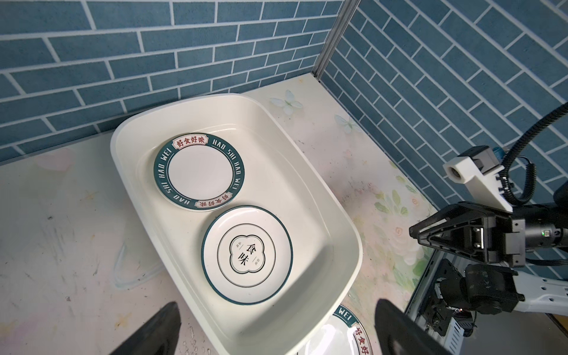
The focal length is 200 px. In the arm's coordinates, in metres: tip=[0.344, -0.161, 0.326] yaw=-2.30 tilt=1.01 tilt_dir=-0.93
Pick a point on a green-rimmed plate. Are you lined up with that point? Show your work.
Green-rimmed plate: pixel (198, 164)
Spot straight below the gripper: (220, 315)
Error right in the picture ≈ -0.083 m
Error up in the picture ≈ 0.268 m
Picture right, in the arm's axes = (cos(yaw), sin(yaw)) = (cos(-2.30), sin(-2.30)) = (-0.666, -0.746)
Picture up, in the arm's axes = (-sin(yaw), cos(yaw)) = (0.746, -0.666)
Move = error right × picture right + error up × picture up = -0.083 × (-0.666, -0.746) + 0.268 × (0.746, -0.666) = (0.255, -0.117) m
Goal = tip + move = (0.344, -0.161) + (0.255, -0.117) = (0.599, -0.278) m
Distance to move = √(0.255² + (-0.117)²) = 0.281 m
Lined up (within 0.02 m)? 0.281 ≥ 0.02, so no
